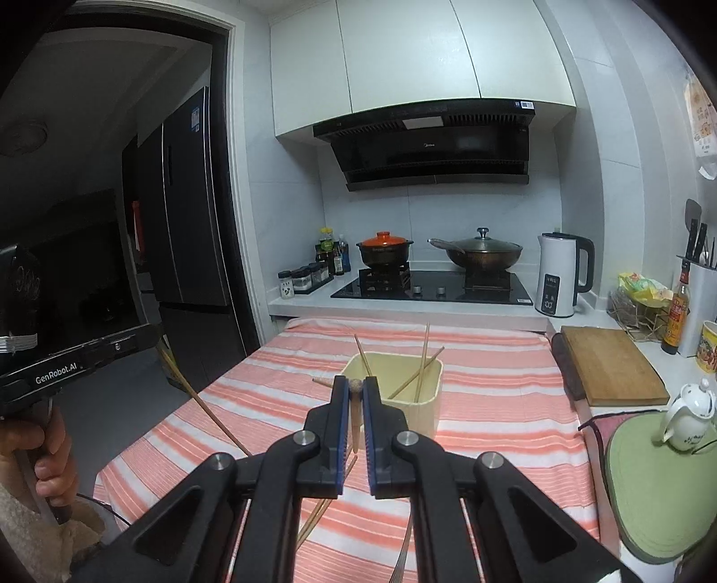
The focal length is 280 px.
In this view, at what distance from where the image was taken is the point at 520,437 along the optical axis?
1.245ft

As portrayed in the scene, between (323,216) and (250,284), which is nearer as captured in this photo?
(250,284)

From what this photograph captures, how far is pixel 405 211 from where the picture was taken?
1322 mm

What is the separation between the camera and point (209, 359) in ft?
4.49

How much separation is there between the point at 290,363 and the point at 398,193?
3.314 ft

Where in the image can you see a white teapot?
[685,421]

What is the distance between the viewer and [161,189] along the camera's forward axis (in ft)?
3.67

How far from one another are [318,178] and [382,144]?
47.3 centimetres

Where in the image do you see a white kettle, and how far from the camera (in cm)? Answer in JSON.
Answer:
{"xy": [559, 273], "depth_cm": 63.0}

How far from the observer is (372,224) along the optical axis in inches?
55.64

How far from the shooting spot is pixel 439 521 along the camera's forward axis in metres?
0.04

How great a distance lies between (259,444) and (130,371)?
2.89 m

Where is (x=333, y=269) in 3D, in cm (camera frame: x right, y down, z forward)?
(-10.8, -21.0, 142.4)

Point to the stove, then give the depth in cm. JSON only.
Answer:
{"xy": [425, 287], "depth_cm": 106.7}

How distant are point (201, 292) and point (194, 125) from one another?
816 millimetres

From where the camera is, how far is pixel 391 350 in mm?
746

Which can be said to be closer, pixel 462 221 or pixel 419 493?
pixel 419 493

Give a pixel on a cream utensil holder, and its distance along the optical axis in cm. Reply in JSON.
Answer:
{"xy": [414, 410], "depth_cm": 36.0}

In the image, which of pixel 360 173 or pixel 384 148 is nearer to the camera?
pixel 384 148

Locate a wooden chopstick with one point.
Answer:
(355, 425)

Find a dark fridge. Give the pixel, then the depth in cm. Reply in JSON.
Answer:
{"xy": [188, 224], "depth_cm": 109.2}

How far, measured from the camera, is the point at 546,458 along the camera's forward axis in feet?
1.04

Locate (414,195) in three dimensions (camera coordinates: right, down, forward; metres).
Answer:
(0.302, -0.571, 1.274)
